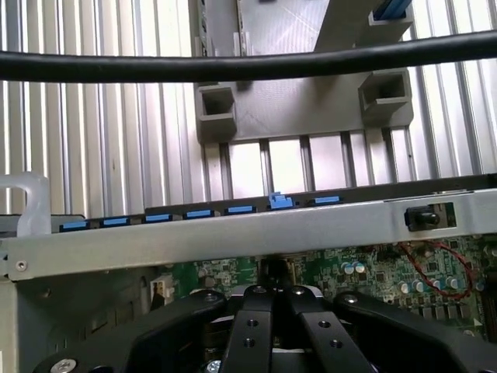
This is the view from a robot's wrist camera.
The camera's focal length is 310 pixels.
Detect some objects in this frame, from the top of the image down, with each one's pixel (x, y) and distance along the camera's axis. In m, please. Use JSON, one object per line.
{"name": "gray plastic bracket", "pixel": [373, 32], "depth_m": 0.266}
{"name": "gray plastic bracket", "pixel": [382, 93], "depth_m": 0.282}
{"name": "gray plastic bracket", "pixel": [216, 117], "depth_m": 0.260}
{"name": "blue plastic clip", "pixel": [334, 199], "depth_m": 0.143}
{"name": "blue plastic clip", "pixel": [277, 200], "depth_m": 0.156}
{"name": "blue plastic clip", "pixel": [241, 209], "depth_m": 0.143}
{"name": "blue plastic clip", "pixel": [206, 213], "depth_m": 0.144}
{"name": "blue plastic clip", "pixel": [165, 217], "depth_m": 0.145}
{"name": "blue plastic clip", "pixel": [121, 221], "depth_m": 0.146}
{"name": "blue plastic clip", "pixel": [81, 224], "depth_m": 0.146}
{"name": "red wire", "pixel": [463, 261], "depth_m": 0.258}
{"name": "green circuit board", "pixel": [384, 272], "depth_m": 0.262}

